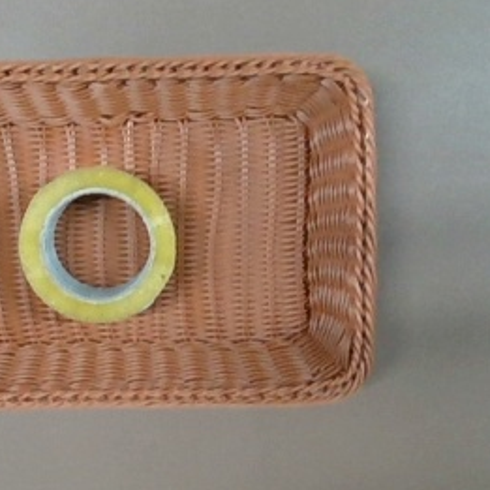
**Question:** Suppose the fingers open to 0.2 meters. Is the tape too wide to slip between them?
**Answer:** No

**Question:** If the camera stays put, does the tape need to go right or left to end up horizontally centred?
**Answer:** right

